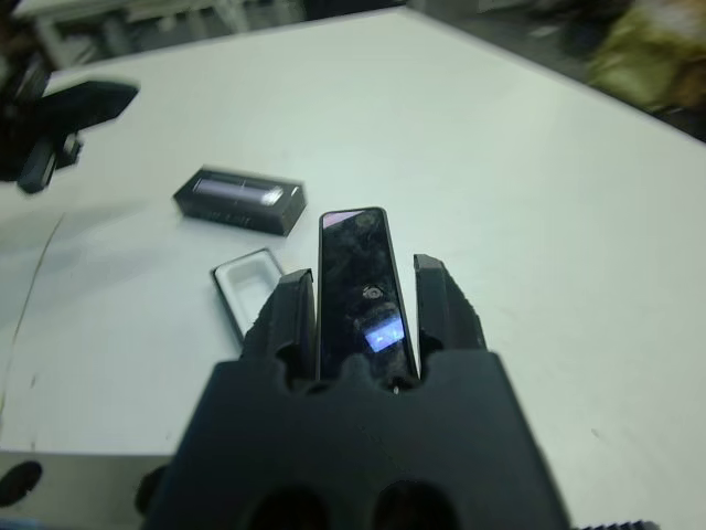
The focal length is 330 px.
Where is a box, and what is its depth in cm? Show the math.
Position in the image: (238, 199)
Opposite edges: (181, 188), (302, 211)
Size in pixels = √((302 - 181)² + (211 - 188)²) = 123 px
Physical size ≈ 11.3 cm
Depth = focal length · physical size / size in pixels = 330 · 11.3 / 123 = 30.3 cm
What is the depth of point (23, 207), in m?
0.335
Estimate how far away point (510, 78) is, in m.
0.509
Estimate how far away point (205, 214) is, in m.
0.307
